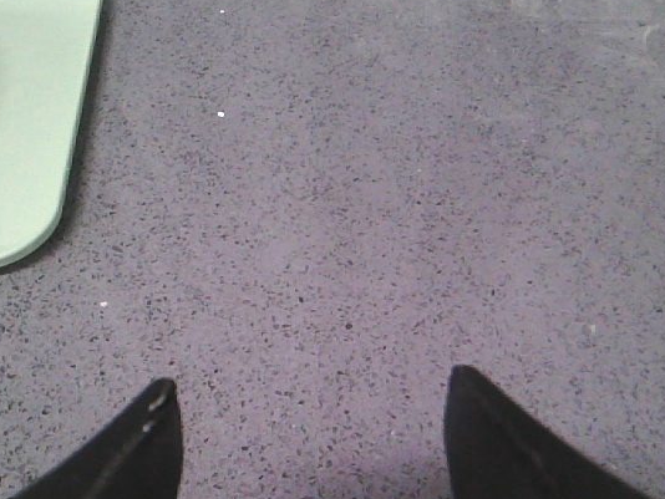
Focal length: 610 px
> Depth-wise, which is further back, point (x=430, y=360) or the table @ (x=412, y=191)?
The farther one is the table @ (x=412, y=191).
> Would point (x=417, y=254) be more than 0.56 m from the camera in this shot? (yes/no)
no
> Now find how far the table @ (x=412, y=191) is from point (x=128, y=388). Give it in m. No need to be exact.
Roughly 0.18 m.
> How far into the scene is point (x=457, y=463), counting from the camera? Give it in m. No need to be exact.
0.11 m from the camera.
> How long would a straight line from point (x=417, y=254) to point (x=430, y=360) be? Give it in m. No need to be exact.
approx 0.06 m
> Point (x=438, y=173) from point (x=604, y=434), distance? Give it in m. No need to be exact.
About 0.16 m apart.
